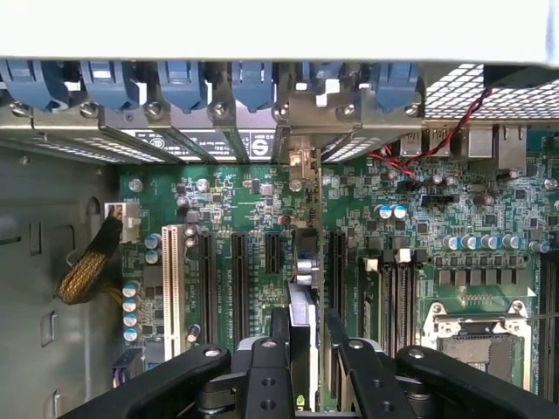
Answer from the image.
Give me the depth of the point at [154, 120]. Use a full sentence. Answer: Measured from the camera, the point at [154, 120] is 10.8 cm away.
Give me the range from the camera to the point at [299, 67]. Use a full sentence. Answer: Measured from the camera, the point at [299, 67] is 10.2 cm away.
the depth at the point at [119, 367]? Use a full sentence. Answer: From the viewpoint of this photo, the point at [119, 367] is 19.6 cm away.
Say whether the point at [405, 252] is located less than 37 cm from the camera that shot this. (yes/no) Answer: Yes.
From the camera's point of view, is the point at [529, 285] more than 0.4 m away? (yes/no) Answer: No.
